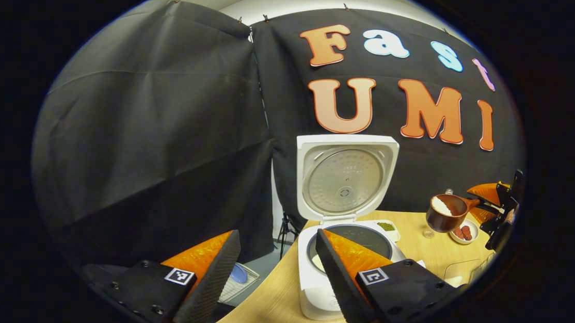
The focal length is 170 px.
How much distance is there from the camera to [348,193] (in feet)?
1.280

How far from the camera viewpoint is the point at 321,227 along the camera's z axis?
0.411 meters

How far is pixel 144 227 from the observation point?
1.089ft

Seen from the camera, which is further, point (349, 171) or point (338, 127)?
point (338, 127)

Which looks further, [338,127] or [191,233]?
[338,127]

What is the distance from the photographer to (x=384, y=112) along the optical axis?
64.0cm

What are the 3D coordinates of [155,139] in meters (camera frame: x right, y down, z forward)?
(-0.408, -0.085, 0.389)

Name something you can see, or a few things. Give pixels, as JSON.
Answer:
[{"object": "spoon", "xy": [446, 212]}]

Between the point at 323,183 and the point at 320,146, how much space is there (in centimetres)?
10.9

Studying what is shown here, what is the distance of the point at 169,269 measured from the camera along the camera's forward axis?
5.4 cm

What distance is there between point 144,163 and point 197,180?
0.733ft

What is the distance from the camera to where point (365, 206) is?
385mm

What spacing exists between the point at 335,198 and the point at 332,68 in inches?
28.85

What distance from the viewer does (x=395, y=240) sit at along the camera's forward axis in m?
0.435

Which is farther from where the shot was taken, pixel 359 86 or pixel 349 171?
pixel 359 86

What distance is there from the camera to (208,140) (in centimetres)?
59.0

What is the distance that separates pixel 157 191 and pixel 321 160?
19.52 inches

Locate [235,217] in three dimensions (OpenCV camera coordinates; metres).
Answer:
(-0.258, 0.319, 0.752)
